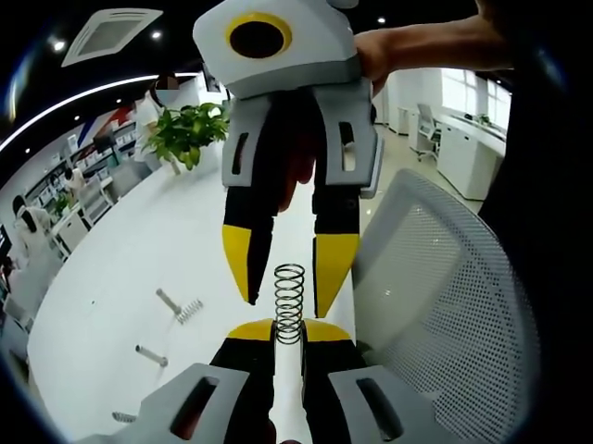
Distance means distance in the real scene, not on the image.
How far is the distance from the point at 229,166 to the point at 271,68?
60 millimetres

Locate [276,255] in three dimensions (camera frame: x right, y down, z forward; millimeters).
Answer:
(-26, 43, 337)

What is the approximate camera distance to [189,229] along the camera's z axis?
444mm

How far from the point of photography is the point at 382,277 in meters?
0.262

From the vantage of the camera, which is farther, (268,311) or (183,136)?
(183,136)

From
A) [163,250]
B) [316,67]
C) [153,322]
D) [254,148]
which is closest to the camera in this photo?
[316,67]

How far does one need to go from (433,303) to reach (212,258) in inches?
14.42

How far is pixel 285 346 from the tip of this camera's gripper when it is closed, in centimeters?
13.0

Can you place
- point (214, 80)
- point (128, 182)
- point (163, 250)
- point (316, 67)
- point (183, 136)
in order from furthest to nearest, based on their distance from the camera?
point (128, 182), point (214, 80), point (183, 136), point (163, 250), point (316, 67)

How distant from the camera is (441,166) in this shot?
75.80 inches

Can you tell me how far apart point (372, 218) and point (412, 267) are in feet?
0.317

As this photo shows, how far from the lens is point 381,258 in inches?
10.57

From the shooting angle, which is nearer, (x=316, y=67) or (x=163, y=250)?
(x=316, y=67)

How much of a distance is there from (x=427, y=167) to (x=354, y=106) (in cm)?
306.1

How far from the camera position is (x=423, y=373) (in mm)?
140

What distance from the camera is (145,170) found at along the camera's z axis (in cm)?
116.8

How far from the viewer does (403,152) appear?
110.71 inches

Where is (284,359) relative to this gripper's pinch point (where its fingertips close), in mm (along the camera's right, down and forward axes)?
(-12, 96, 84)

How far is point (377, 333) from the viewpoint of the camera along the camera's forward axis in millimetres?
230

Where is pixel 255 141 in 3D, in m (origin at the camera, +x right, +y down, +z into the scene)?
(-0.020, -0.050, 0.100)

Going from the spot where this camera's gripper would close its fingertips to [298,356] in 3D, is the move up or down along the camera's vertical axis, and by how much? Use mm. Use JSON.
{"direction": "down", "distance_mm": 93}

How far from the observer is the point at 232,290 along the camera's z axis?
29.1cm

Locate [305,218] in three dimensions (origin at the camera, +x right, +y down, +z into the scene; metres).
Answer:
(0.028, -0.025, 0.409)

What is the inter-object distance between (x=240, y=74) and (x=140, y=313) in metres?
0.394

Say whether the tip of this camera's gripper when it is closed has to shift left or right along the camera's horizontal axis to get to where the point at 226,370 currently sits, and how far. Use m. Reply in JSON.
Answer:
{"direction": "left", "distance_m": 0.026}

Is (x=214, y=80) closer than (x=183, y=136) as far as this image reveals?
No

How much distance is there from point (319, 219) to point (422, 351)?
22.0 cm
